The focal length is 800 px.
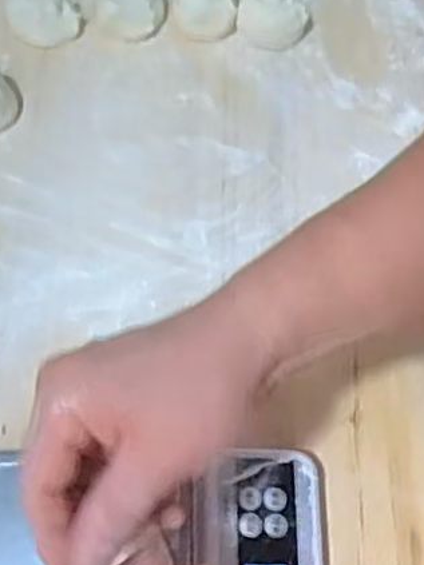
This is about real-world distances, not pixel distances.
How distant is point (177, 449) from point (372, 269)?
0.10 meters

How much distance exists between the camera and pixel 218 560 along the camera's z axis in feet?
1.39

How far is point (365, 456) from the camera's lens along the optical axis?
47.6cm

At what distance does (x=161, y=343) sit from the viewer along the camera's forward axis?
0.998ft

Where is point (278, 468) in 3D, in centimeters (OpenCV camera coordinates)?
(3.8, 10.5, 45.0)

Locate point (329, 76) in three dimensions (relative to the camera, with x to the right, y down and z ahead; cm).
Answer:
(8.7, -15.2, 60.6)

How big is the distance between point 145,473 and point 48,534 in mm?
44

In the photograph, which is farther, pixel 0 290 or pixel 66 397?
pixel 0 290

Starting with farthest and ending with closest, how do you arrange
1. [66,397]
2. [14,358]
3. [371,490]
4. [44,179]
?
[44,179] > [14,358] > [371,490] > [66,397]

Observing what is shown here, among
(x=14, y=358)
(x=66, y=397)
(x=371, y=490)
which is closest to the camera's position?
(x=66, y=397)

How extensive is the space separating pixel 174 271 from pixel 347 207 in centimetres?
23.0

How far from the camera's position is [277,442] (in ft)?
1.59

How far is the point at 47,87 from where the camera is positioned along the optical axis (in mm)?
609

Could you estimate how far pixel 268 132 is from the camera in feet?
1.92

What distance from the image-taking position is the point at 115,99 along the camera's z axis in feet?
1.98

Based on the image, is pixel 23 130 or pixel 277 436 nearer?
pixel 277 436

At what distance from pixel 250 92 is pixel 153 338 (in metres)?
0.34

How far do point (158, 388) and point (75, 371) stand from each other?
0.03 meters

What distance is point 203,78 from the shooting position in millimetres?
608

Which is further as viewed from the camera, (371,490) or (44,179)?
(44,179)

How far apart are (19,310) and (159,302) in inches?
3.64

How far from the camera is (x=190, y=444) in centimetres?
29.5

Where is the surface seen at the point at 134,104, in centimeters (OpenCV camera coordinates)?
(-5.8, -13.1, 60.2)
